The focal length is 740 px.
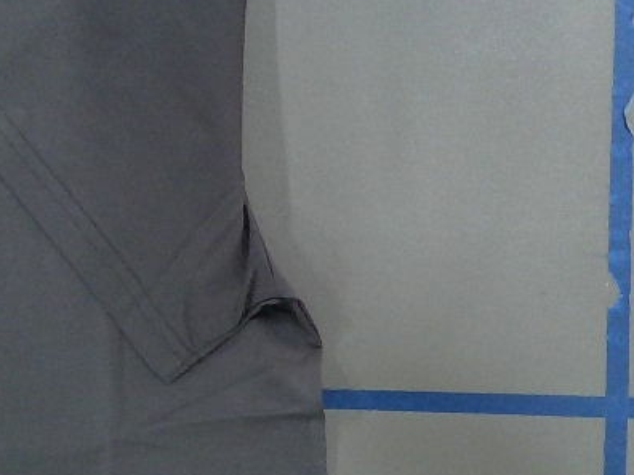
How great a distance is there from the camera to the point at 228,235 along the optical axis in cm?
35.1

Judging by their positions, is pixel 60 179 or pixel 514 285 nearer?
pixel 514 285

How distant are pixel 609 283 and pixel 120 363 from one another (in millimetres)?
234

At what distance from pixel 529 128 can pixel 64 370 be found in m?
0.252

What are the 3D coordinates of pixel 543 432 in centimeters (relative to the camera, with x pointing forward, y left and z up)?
(34.0, -10.5, -9.1)

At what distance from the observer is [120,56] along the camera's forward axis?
363 mm

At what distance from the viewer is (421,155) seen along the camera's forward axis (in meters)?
0.345

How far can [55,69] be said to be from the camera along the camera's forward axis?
36.8cm

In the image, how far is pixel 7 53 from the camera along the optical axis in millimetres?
371

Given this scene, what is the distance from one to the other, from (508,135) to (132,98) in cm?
18.0

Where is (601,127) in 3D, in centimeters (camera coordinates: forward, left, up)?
(33.3, -12.8, 5.0)

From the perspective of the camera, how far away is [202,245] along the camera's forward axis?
354 millimetres

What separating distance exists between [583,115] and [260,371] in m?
0.191

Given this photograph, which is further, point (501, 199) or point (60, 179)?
point (60, 179)

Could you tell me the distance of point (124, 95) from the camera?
36.2cm

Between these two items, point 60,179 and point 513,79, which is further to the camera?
point 60,179

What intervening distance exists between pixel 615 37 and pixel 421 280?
13.9 centimetres

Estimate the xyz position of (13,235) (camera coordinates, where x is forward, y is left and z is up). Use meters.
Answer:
(0.372, 0.151, 0.001)

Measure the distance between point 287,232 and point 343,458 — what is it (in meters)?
0.112

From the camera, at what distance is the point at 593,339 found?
0.336 metres

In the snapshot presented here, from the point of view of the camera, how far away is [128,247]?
1.187ft
